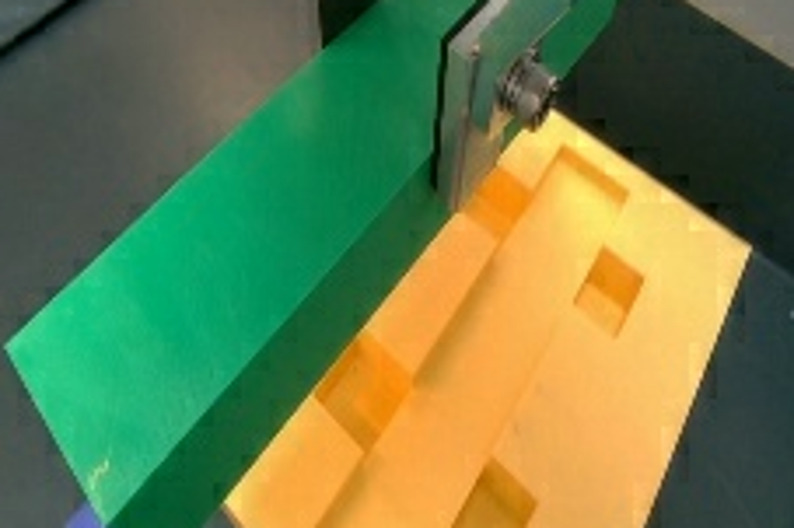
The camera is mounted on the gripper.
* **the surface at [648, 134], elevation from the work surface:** 23 mm
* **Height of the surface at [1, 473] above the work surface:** 0 mm
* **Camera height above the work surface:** 275 mm
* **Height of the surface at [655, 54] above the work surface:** 64 mm
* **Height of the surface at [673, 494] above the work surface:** 0 mm
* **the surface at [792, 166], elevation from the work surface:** 51 mm
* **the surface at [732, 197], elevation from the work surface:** 20 mm
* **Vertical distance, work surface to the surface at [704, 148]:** 35 mm
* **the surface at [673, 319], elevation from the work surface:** 55 mm
